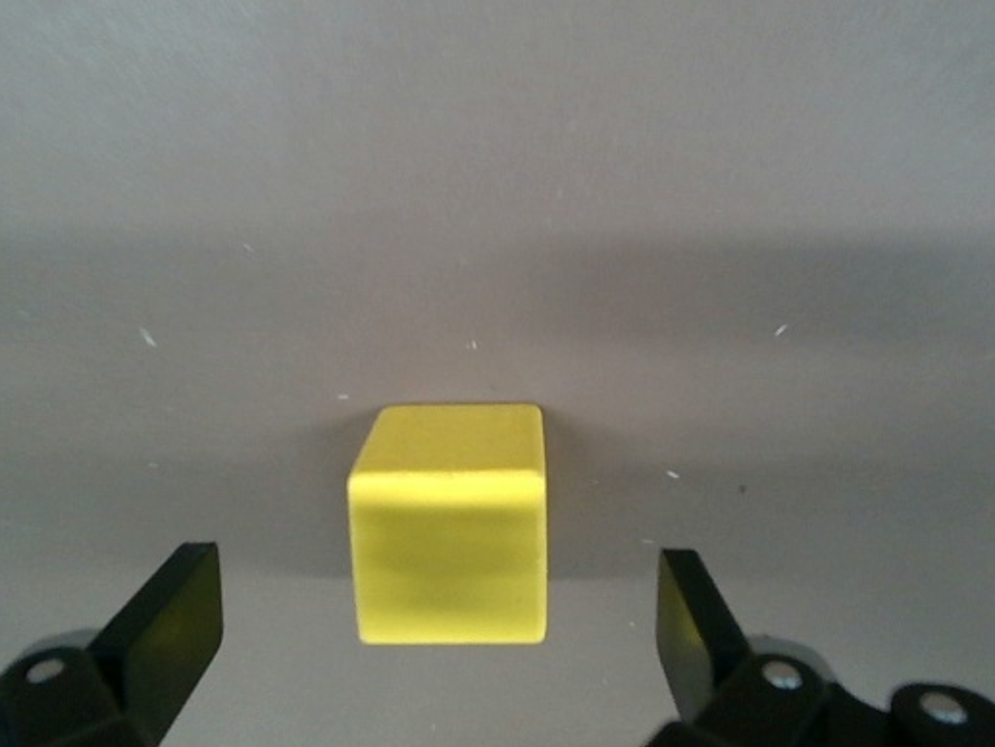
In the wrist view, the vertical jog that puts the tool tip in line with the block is 1.1 cm up.
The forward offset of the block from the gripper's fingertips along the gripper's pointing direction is 2.7 cm.
